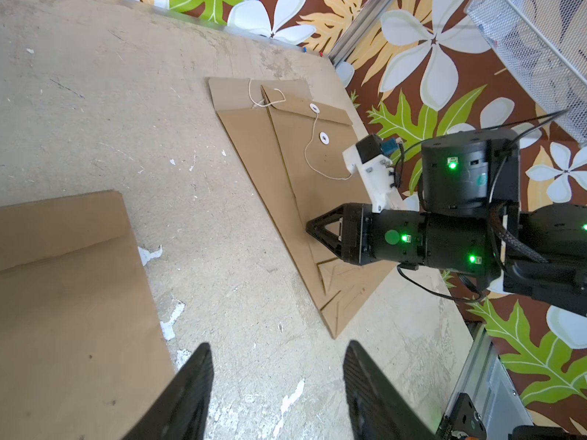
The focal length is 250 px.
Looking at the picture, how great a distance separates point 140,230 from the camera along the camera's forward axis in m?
0.241

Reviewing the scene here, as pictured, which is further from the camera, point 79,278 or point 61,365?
point 79,278

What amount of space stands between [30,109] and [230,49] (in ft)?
0.993

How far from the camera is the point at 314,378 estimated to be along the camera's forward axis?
0.977ft

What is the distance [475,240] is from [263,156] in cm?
27.4

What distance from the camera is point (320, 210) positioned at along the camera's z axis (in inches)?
15.78

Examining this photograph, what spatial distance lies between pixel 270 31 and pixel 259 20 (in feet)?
0.137

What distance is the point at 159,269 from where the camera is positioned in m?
0.239

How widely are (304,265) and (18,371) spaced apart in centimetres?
27.7

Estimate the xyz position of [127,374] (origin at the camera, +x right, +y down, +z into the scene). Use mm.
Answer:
(-137, 119, 198)

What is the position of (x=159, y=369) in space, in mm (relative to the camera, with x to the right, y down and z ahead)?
(-117, 122, 211)

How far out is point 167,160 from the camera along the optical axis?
28.2 cm

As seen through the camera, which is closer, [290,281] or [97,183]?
[97,183]

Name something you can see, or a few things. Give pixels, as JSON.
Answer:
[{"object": "white string", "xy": [313, 132]}]

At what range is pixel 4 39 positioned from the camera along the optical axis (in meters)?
0.227

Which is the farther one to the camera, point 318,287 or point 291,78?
point 291,78

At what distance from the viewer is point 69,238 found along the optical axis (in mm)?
205

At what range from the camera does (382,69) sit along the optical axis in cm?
63.2
